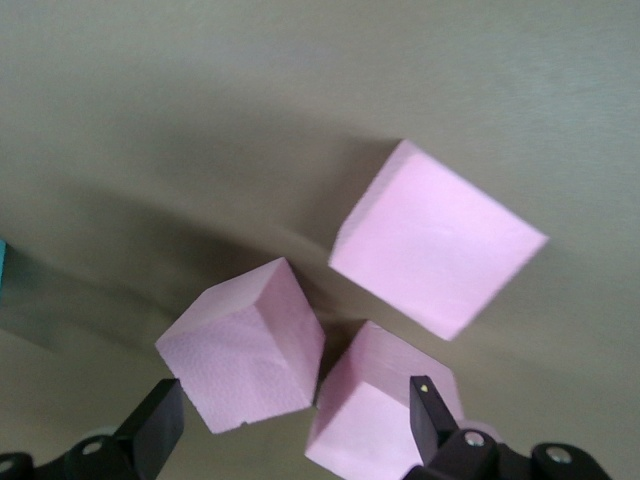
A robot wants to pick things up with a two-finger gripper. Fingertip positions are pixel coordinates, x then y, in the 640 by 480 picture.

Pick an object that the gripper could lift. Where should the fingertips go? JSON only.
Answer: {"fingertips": [[375, 297], [480, 154]]}

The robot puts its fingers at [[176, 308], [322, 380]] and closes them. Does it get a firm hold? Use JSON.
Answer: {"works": true}

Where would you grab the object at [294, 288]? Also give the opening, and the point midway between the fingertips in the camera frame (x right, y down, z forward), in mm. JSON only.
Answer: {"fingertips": [[181, 295], [326, 375]], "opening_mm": 90, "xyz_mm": [-37, 51, 211]}

